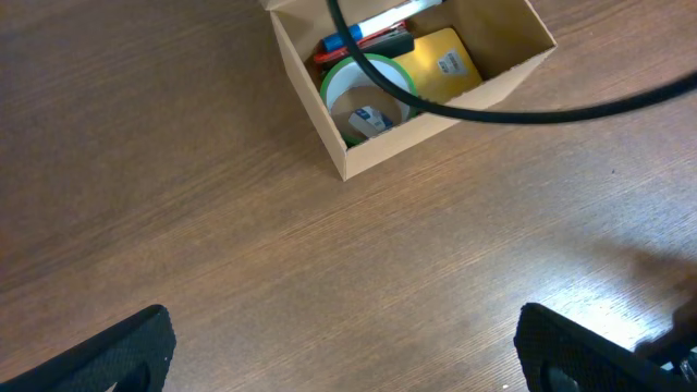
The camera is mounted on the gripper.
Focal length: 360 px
How far away is the blue marker from the hand's fingertips? Reply in plain English.
The fingertips are 334 mm from the blue marker.
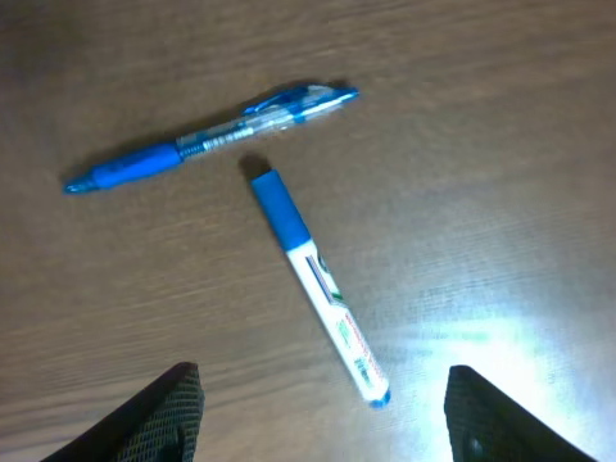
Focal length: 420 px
How far away is the blue pen at pixel column 307, row 102 from the hand's fingertips? Reply in plain English.
The fingertips are 138 mm from the blue pen at pixel column 307, row 102.
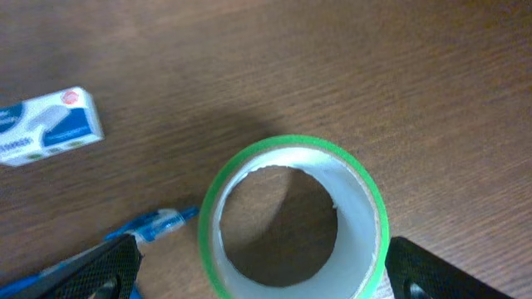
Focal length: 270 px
How far away is the box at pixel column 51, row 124 from the hand's fingertips? Reply in plain English.
The fingertips are 144 mm from the box.
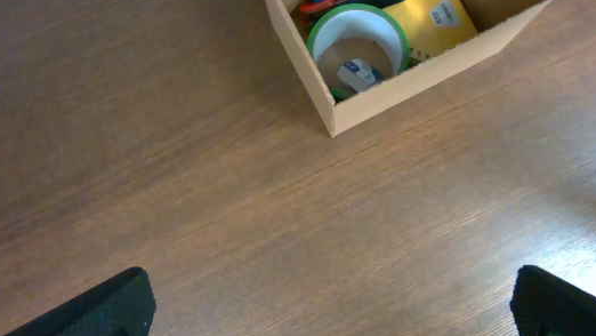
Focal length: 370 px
How far away is the yellow notepad from the hand's fingertips? Reply in plain English.
The fingertips are 327 mm from the yellow notepad.
